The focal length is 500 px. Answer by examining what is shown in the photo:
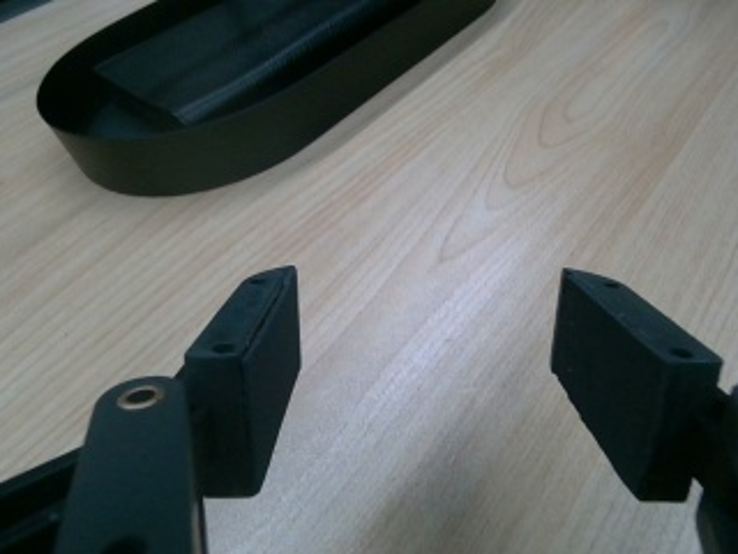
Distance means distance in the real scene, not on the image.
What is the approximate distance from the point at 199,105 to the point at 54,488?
0.204 metres

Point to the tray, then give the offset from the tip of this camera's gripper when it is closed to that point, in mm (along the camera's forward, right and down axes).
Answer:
(238,128), offset (96, -66, -69)

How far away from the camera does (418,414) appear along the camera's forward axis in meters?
0.142

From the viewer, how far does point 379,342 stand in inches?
6.27

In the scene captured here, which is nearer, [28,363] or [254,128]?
[28,363]

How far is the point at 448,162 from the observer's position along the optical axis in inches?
8.36

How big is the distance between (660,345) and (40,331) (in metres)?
0.199

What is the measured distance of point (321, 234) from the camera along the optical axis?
0.196 meters

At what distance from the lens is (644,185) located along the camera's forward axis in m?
0.185

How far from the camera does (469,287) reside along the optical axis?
16.8 cm

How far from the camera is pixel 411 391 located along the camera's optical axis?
147 millimetres

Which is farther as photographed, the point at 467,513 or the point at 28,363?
the point at 28,363

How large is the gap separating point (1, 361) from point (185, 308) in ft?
0.219

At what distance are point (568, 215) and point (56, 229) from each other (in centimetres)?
21.6

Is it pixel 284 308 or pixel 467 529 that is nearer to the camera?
pixel 284 308

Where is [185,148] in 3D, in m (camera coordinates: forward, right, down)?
(0.208, -0.076, -0.053)

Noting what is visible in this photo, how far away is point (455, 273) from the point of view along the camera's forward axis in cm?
17.3

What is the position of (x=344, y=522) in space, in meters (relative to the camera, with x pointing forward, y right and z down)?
(0.126, -0.006, 0.062)
